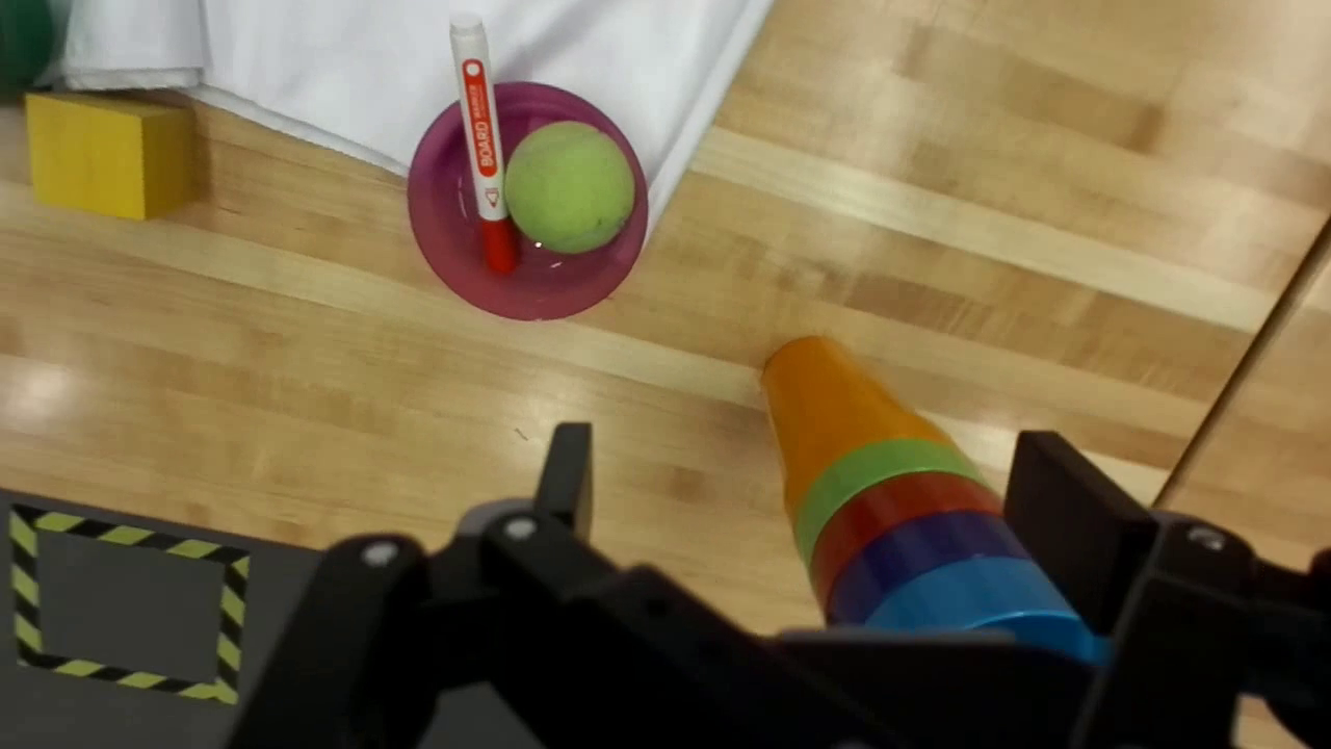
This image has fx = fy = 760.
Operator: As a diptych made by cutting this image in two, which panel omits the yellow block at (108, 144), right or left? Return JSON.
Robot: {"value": "right"}
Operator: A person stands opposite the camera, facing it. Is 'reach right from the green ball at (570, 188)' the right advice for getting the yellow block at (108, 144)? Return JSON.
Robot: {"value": "yes"}
